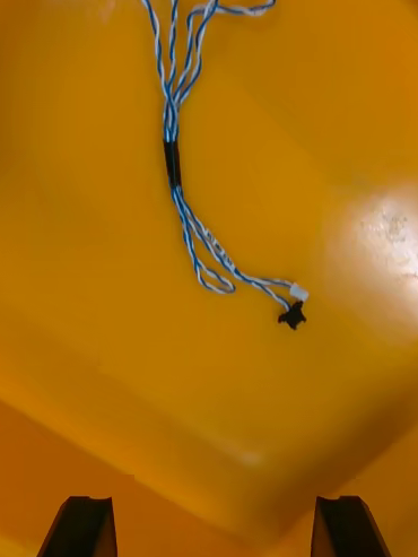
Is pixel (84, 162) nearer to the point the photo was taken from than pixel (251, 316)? Yes
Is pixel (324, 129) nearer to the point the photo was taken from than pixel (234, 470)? Yes
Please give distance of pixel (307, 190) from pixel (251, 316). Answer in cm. 6.7cm
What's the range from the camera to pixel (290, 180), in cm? 20.1cm
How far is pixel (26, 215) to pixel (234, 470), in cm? 18.2cm
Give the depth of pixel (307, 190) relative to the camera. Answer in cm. 20.3cm
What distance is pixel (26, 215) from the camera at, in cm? 20.1cm
